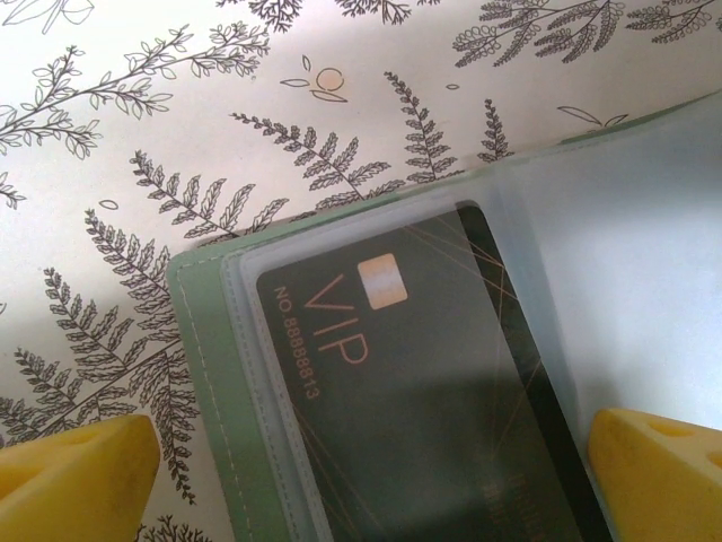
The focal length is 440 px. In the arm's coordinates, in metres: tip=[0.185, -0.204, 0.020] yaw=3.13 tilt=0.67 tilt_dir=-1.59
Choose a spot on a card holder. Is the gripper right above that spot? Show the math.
Card holder: pixel (209, 339)
Going straight down, the gripper lands at: (373, 430)
Error right in the image: about -0.039 m
Error up in the image: about 0.022 m
Image right, in the arm's axes = (cos(yaw), sin(yaw)) = (cos(3.13), sin(3.13)) = (-1.000, 0.012)
Image up, in the arm's axes = (-sin(yaw), cos(yaw)) = (-0.012, -1.000)
Move = error right * image right + error up * image up = -0.039 * (-1.000, 0.012) + 0.022 * (-0.012, -1.000) = (0.039, -0.022) m
Target = tip + move = (0.185, -0.204) + (0.039, -0.022) = (0.224, -0.226) m
Length of the move = sqrt(0.039^2 + (-0.022)^2) = 0.045 m
Lined up (within 0.02 m)? 0.045 >= 0.02, so no
